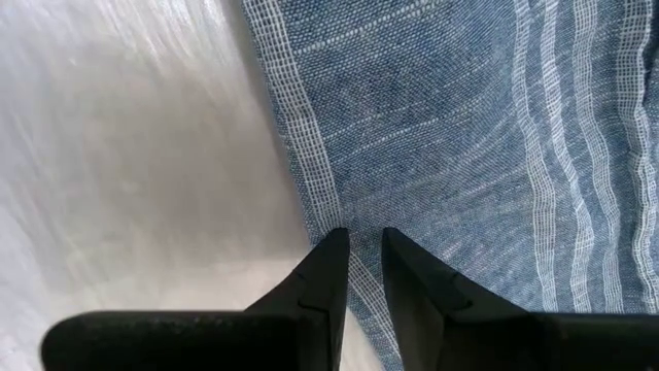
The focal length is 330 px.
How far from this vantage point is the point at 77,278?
0.308 feet

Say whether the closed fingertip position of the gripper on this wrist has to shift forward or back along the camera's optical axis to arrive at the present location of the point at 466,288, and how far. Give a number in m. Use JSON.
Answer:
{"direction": "back", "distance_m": 0.042}

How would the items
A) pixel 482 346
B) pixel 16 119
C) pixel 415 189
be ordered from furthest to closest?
pixel 415 189 → pixel 16 119 → pixel 482 346

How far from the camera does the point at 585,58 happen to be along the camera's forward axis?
12.2cm

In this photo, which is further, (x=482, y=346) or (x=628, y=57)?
(x=628, y=57)

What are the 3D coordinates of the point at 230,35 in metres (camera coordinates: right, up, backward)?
(-0.027, 0.040, -0.088)

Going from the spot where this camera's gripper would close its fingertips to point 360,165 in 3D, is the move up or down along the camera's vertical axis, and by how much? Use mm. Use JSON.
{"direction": "up", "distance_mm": 25}

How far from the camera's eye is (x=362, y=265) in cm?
11.7

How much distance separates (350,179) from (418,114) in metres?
0.029

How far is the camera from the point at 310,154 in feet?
0.332

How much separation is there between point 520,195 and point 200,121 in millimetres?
118

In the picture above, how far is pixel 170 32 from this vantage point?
83 millimetres

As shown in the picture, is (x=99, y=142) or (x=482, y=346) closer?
(x=482, y=346)

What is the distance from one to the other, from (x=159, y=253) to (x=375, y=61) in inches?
3.32

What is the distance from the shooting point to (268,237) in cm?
10.9

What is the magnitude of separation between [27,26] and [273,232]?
0.079 meters

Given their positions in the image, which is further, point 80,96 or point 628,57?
point 628,57

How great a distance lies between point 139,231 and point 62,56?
48 millimetres

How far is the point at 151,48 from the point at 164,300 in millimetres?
73

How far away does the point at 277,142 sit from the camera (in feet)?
0.332

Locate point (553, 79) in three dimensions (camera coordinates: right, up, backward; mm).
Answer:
(82, 40, -123)

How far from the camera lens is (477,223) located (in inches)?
5.06

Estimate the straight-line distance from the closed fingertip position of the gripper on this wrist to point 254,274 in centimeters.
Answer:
3.8

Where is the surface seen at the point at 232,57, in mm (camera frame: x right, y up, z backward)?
(-27, 35, -90)

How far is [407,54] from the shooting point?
95 millimetres

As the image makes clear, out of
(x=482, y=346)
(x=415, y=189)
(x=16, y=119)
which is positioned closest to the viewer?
(x=482, y=346)

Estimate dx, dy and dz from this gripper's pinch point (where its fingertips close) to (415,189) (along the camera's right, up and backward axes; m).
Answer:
(0.018, 0.018, -0.004)
